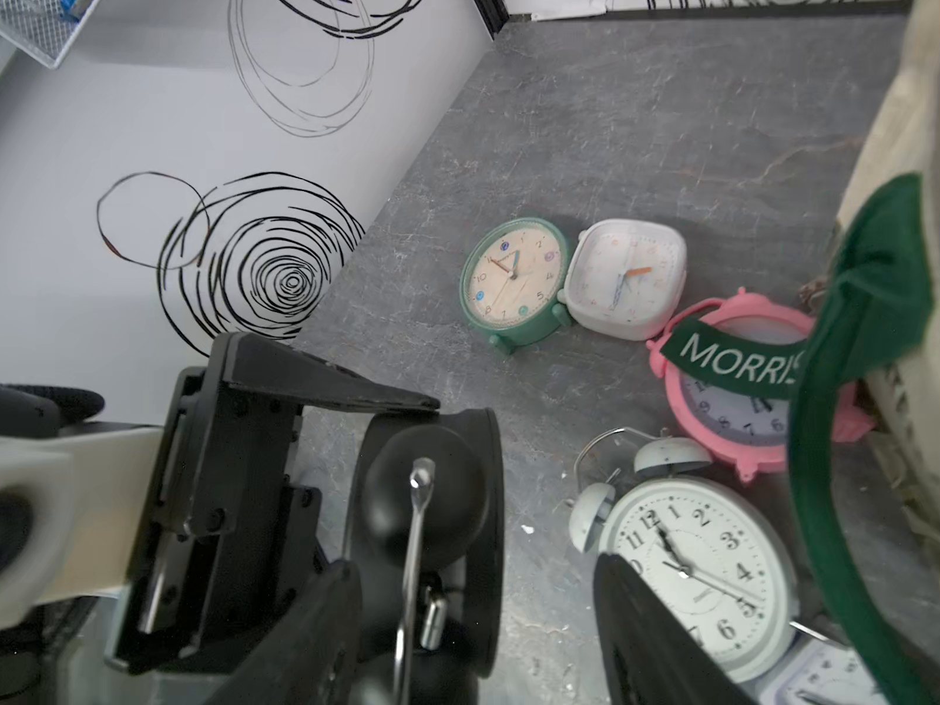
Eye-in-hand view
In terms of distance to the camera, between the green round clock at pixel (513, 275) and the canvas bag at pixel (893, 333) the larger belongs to the green round clock.
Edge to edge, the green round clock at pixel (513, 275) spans 12.1 centimeters.
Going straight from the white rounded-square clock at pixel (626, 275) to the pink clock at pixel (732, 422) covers 13.5 centimeters.
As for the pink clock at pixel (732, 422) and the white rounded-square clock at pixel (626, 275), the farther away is the white rounded-square clock.
